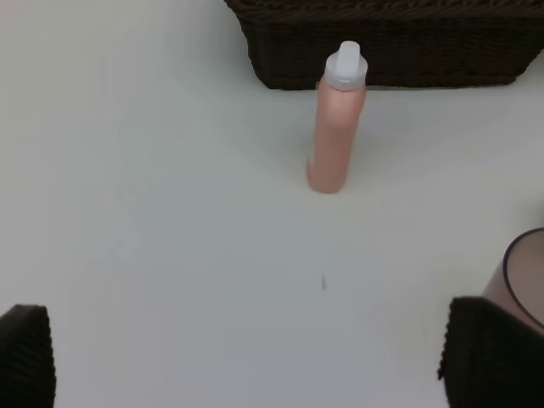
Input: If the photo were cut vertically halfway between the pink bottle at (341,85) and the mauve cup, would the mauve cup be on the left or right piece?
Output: right
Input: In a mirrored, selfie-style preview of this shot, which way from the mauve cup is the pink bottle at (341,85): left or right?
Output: right
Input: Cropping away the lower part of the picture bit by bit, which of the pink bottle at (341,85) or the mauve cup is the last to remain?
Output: the pink bottle
